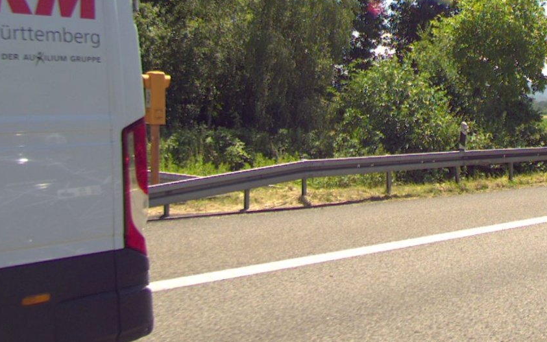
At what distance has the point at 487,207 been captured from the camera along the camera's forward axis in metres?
10.3

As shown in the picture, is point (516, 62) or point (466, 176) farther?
point (516, 62)

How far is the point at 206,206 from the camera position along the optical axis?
35.2 feet

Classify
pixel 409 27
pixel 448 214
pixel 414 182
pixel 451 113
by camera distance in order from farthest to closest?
pixel 409 27, pixel 451 113, pixel 414 182, pixel 448 214

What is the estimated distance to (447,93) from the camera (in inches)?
708

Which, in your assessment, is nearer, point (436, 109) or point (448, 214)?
point (448, 214)

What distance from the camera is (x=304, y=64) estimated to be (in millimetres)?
29568

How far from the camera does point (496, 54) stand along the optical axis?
20.2 metres

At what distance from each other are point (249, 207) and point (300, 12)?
68.7ft

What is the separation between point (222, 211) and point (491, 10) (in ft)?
41.0

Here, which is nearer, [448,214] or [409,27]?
[448,214]

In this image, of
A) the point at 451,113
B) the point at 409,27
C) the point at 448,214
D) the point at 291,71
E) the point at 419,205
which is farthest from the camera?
the point at 409,27

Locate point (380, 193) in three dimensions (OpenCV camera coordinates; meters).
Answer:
(1.99, 0.41, 11.83)

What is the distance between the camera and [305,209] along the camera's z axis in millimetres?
10358

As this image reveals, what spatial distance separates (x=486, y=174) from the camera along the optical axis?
1660cm

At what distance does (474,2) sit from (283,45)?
9.10 meters

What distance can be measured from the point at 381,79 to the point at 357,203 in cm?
629

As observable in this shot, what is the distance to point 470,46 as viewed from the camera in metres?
19.7

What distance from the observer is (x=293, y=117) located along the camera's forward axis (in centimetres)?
3296

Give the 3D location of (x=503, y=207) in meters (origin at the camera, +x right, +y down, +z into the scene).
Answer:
(3.71, 0.58, 10.11)

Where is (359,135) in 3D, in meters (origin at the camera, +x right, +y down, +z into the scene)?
(2.20, -0.86, 16.13)

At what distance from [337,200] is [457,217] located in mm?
2569

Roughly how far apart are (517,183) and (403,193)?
322cm
